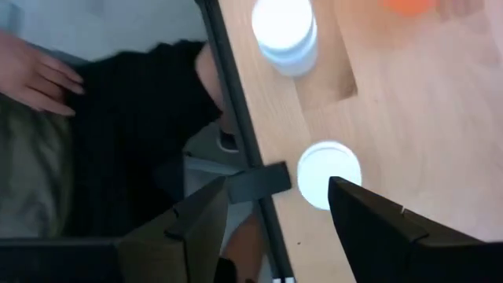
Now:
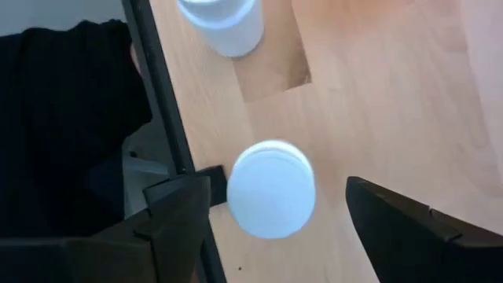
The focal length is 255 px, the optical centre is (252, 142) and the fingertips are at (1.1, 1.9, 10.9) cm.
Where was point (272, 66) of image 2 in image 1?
[325, 82]
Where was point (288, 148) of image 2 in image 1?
[341, 148]
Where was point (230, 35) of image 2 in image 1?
[294, 65]
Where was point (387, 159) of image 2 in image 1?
[424, 158]
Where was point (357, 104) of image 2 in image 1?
[398, 112]
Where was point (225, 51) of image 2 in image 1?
[288, 73]
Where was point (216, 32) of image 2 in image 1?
[285, 64]
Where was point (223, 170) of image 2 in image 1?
[286, 165]
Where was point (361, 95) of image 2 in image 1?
[401, 104]
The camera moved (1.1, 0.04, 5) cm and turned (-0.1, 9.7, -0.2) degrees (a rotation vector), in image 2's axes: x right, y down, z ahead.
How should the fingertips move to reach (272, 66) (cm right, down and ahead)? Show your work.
Match in image 1: (325, 82)
Lens distortion: small
Without the rotation = (325, 82) rotated by (0.1, -9.7, 0.2) degrees = (280, 84)
Disparity in y = 84 - 66 = 18 px
Pixels from centre = 84 - 142 = -58 px
Depth = (focal length · move down - pixels from centre · move ahead) / disparity = (255 · 0.04 - (-58) · 5) / 18 = (10.2 - (-290)) / 18 = 300.2 / 18 = 16.7 cm
Right of the camera = (x - centre x) · depth / focal length = (272 - 252) · 16.7 / 255 = 1.3 cm
Down from the camera = (y - centre y) · depth / focal length = (66 - 142) · 16.7 / 255 = -5.0 cm
Offset = (right, down, depth) - fingertips = (1.3, -5.0, 16.7) - (1.1, 1.9, 10.9) = (0.2, -6.9, 5.8) cm
Would the fingertips close on that exact spot? no
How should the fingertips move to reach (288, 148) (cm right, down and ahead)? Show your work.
Match in image 1: (341, 148)
Lens distortion: small
Without the rotation = (341, 148) rotated by (0.1, -9.7, 0.2) degrees = (295, 148)
Disparity in x = 295 - 288 = 7 px, too small to triangulate
Depth ≈ 10.6 cm
Right of the camera = (x - centre x) · depth / focal length = (288 - 252) · 10.6 / 255 = 1.5 cm
Down from the camera = (y - centre y) · depth / focal length = (148 - 142) · 10.6 / 255 = 0.2 cm
Offset = (right, down, depth) - fingertips = (1.5, 0.2, 10.6) - (1.1, 1.9, 10.9) = (0.4, -1.7, -0.3) cm
Would the fingertips close on that exact spot? maybe
